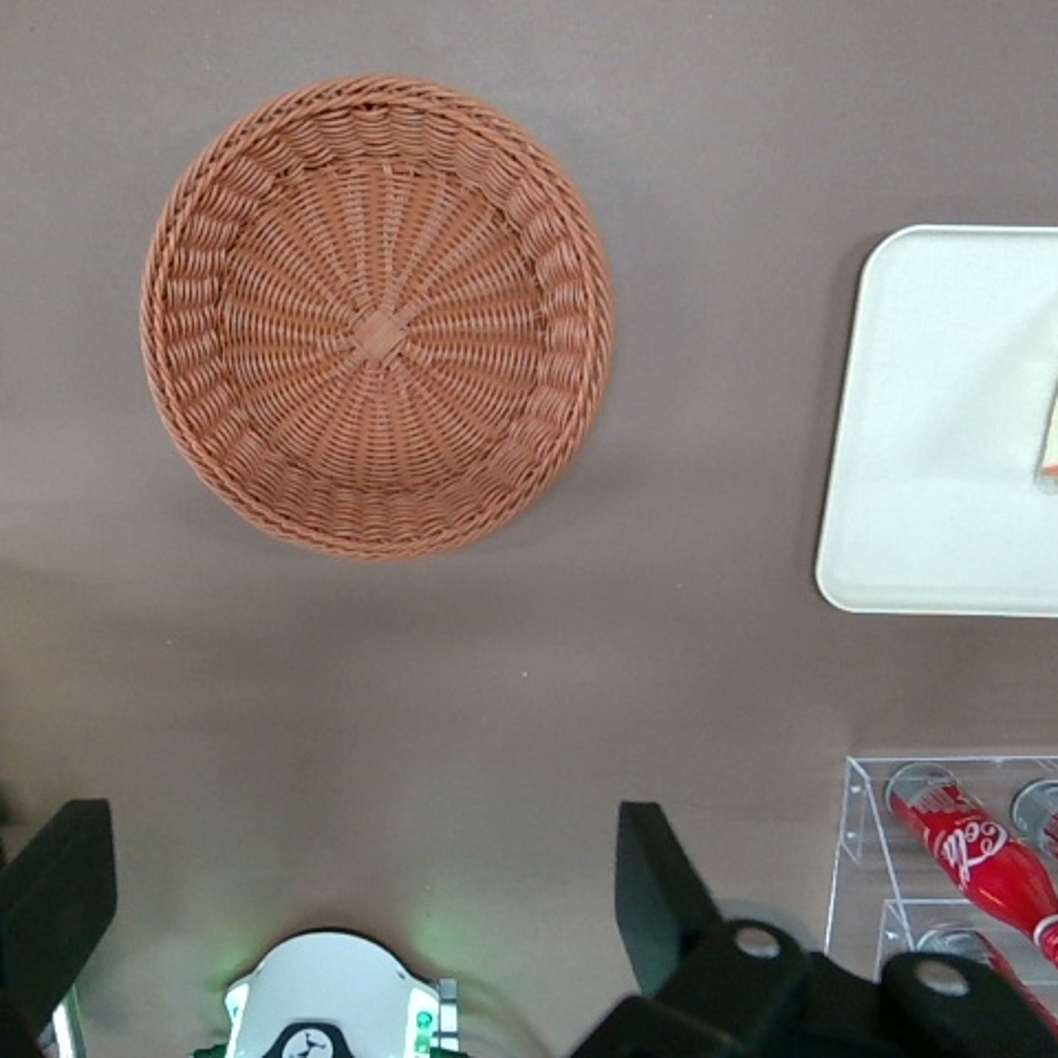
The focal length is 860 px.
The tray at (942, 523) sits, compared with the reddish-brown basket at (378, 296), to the right in the photo.
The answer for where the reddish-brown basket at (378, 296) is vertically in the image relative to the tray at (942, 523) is up.
